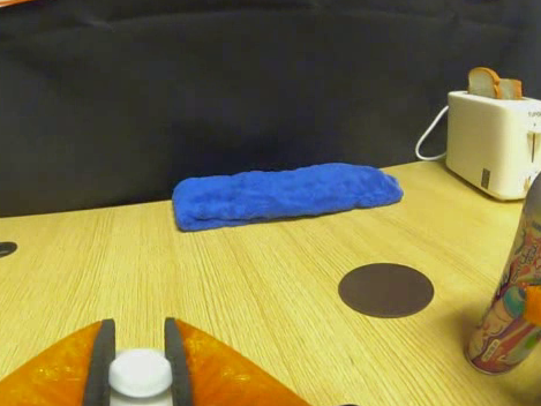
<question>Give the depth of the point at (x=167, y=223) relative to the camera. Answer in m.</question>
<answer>0.503 m</answer>
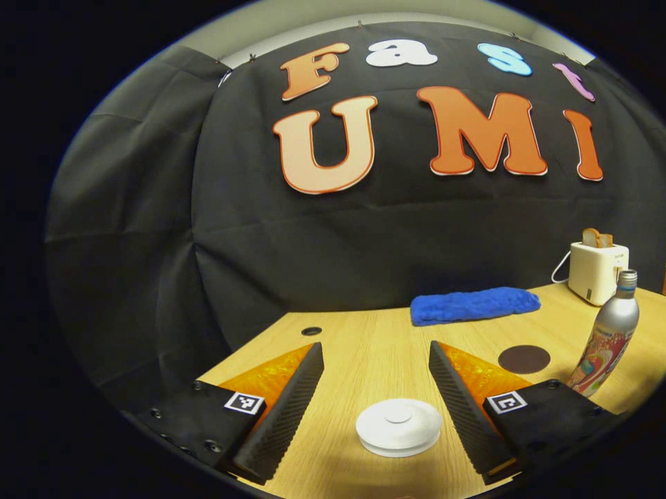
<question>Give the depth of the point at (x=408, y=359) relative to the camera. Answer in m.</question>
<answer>0.334 m</answer>
